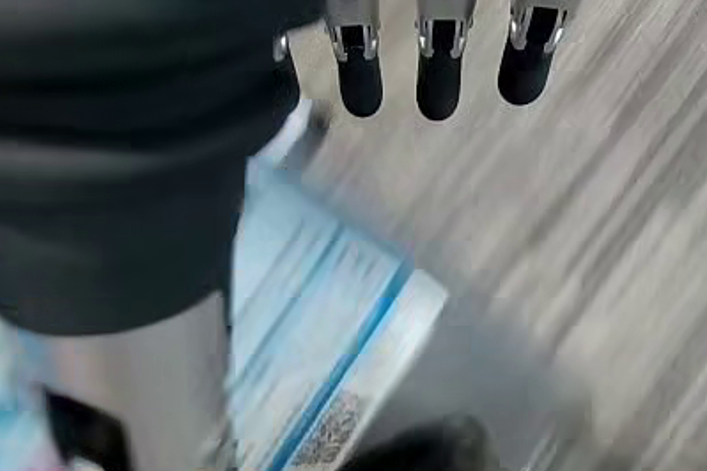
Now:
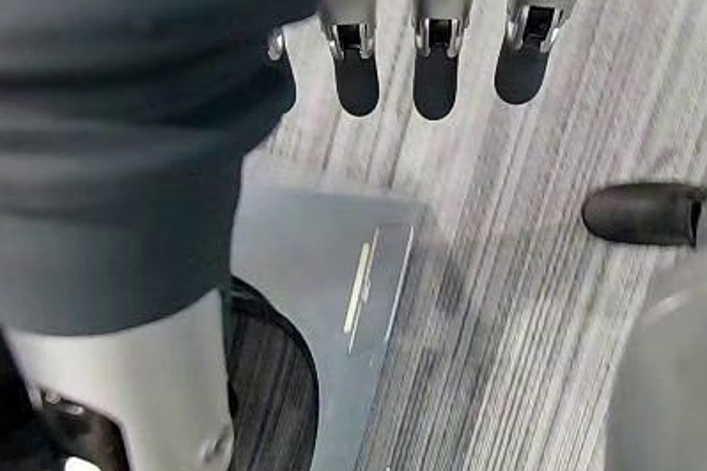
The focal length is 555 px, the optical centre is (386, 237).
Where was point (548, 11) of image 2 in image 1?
on the gripper
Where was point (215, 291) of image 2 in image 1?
on the gripper
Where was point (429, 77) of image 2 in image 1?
on the gripper
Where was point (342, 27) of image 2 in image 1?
on the gripper
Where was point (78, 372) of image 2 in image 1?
on the gripper
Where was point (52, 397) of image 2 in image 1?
on the gripper
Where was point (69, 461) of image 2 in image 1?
on the gripper
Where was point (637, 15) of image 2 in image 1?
out of view
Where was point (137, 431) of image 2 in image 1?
on the gripper
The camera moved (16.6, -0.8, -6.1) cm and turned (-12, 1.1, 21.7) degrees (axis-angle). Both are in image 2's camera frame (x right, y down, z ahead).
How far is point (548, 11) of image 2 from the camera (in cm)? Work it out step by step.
Same point in image 1: it moves with the camera, so can't triangulate
Depth by eye ≈ 14.8 cm
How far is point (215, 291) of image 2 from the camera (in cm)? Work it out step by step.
Same point in image 1: it moves with the camera, so can't triangulate
Depth by eye ≈ 7.2 cm
